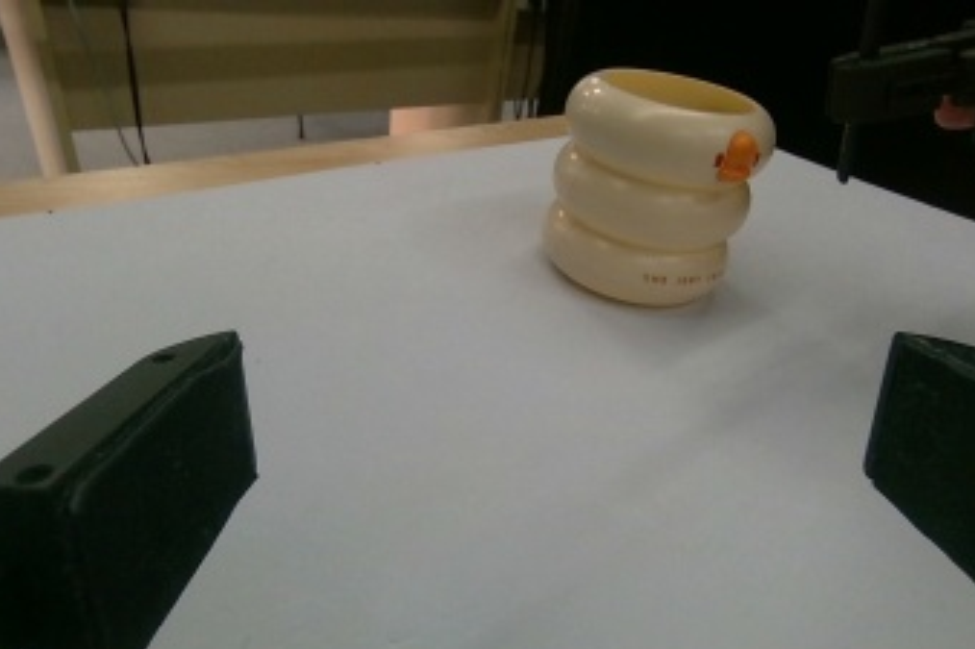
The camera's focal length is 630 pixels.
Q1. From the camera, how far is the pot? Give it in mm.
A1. 292 millimeters

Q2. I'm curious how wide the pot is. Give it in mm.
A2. 99 millimeters

